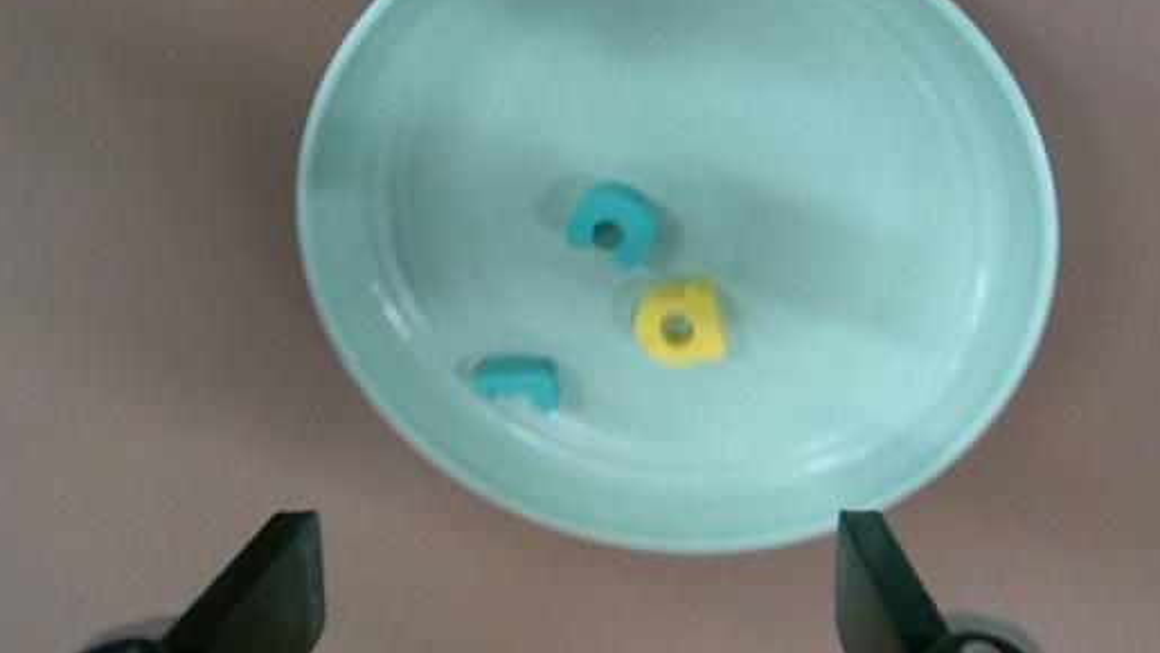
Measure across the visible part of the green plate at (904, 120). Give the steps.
Physical size ≈ 19.3 cm
Edge pixels: (298, 218), (1057, 218)
Apparent size = 1057 − 298 = 759 px
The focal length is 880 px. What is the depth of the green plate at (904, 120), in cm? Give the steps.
Depth = focal length × physical size / apparent size = 880 × 19.3 / 759 = 22.4 cm
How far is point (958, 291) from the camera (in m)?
0.24
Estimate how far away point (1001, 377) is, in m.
0.23
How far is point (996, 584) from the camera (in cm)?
29.6
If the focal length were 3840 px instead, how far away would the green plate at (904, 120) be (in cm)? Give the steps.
Depth = focal length × physical size / apparent size = 3840 × 19.3 / 759 = 97.6 cm
